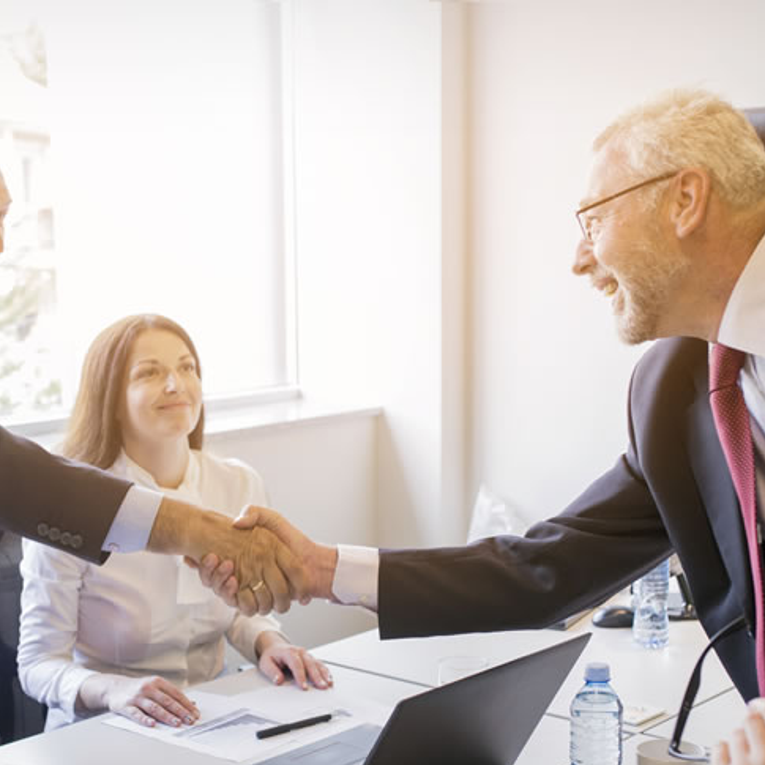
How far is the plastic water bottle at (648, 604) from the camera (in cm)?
247.9
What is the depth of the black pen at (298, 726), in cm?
188.2
